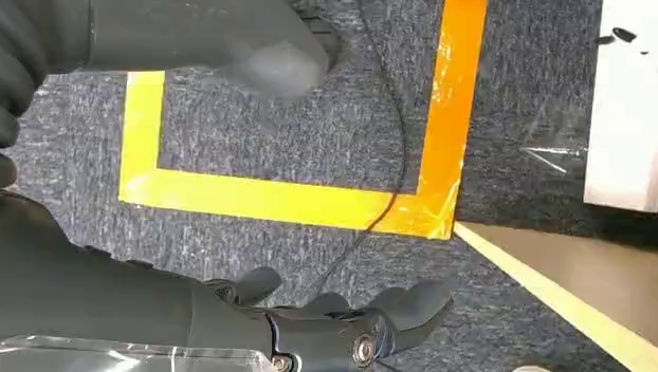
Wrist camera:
depth at the surface at column 261, row 157:
736 millimetres
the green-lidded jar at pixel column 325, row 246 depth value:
not visible
depth reading for the floor at pixel column 305, row 144:
727 millimetres
